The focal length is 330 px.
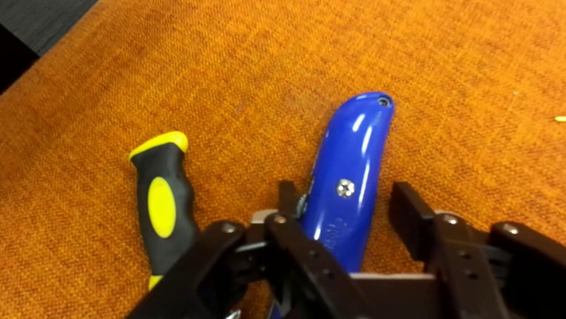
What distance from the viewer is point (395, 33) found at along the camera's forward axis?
0.185m

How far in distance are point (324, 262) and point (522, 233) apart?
0.245 ft

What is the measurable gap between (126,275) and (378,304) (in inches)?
4.66

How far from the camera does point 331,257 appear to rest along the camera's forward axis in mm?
96

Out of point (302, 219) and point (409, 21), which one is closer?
point (302, 219)

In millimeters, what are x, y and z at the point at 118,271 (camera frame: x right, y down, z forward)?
(-75, 51, 153)

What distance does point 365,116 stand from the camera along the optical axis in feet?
0.501

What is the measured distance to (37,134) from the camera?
180 mm

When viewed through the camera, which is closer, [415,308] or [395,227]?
[415,308]

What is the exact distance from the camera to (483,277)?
0.286ft

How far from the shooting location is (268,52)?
0.609ft

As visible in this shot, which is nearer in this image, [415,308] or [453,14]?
[415,308]

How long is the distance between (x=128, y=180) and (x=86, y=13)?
0.115 meters

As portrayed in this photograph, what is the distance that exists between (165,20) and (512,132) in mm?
199

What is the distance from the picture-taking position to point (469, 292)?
8.0 cm

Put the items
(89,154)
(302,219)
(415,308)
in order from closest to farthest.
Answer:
(415,308), (302,219), (89,154)

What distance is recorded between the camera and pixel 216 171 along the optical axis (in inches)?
6.50

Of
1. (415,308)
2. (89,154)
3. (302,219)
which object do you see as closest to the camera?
(415,308)

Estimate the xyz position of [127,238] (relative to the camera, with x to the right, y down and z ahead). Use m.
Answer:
(-0.073, 0.037, 0.158)

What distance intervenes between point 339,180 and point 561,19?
158 mm

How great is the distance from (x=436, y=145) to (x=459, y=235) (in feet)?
0.200

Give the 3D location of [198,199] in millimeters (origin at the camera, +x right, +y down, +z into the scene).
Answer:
(-41, 20, 161)

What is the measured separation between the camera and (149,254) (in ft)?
0.473
